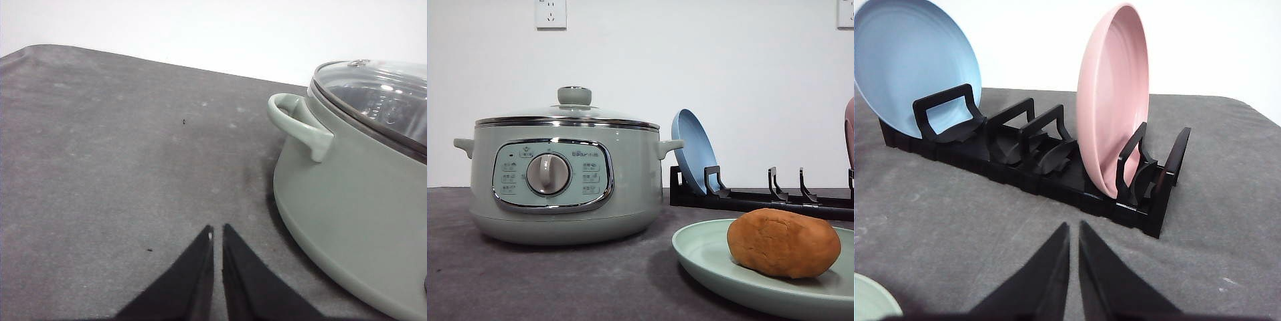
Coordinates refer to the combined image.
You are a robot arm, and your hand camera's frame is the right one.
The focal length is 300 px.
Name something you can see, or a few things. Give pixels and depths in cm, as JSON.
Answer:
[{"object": "pink plate", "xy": [1110, 100], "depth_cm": 36.6}, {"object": "green plate", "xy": [874, 299], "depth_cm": 21.4}]

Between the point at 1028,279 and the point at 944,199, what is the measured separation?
0.972ft

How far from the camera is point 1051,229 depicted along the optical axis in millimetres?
313

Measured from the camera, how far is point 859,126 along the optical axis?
0.49m

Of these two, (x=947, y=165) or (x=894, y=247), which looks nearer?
(x=894, y=247)

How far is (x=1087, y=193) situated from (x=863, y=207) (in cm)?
24.0

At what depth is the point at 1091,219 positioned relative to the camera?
0.33m

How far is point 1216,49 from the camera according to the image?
66.5 centimetres

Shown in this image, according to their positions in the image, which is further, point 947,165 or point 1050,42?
point 1050,42

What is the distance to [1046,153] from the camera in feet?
1.39

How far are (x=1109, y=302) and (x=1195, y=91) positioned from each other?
72.6 cm

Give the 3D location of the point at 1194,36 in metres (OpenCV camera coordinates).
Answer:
(0.260, -0.265, 0.654)

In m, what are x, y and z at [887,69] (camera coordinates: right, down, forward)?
(-0.246, -0.119, 0.401)

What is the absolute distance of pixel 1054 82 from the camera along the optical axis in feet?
2.32

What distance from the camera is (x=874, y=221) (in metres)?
0.31

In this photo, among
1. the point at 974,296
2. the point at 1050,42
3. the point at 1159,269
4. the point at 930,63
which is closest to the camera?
the point at 974,296

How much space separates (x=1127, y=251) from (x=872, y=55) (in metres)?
0.38

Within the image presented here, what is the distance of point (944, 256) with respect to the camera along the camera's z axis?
27.4 cm
